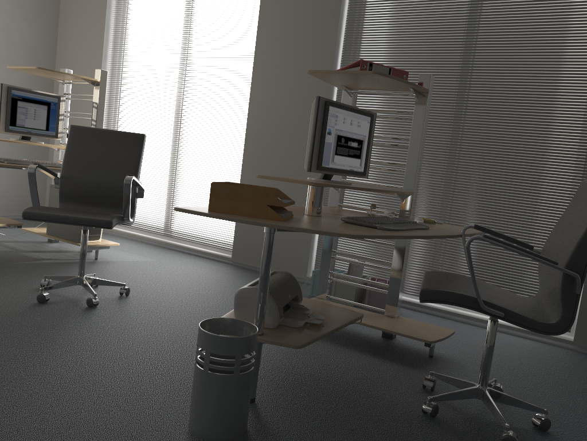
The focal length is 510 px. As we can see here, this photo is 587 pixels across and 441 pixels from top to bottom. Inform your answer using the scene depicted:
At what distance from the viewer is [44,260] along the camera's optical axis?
155 inches

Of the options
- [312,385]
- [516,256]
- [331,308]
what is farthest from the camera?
[516,256]

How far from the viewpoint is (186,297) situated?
3.40 metres

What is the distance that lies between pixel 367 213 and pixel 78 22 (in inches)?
178

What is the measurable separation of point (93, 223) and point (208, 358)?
4.80 ft

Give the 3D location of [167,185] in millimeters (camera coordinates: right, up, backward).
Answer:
(-1323, 363, -5322)

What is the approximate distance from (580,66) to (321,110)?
196 cm

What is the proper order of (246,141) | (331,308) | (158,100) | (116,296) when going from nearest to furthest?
(331,308) → (116,296) → (246,141) → (158,100)

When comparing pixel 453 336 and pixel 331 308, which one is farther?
pixel 453 336

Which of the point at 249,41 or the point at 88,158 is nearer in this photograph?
the point at 88,158

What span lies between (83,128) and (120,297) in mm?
1132

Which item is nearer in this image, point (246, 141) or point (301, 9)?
point (301, 9)

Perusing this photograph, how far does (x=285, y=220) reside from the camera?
201 cm

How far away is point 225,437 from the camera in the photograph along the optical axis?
1.72m

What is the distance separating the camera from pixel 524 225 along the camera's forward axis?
3509 millimetres

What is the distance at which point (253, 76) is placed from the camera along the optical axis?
4519 millimetres

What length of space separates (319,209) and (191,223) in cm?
286

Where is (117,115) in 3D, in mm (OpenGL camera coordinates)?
(-1954, 1164, -5654)

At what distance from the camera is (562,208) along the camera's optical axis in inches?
133

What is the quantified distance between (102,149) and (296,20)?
2.01 meters

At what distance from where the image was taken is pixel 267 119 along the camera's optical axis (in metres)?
4.46

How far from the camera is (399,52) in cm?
392

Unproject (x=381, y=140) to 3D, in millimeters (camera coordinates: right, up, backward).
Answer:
(695, 631, -4013)
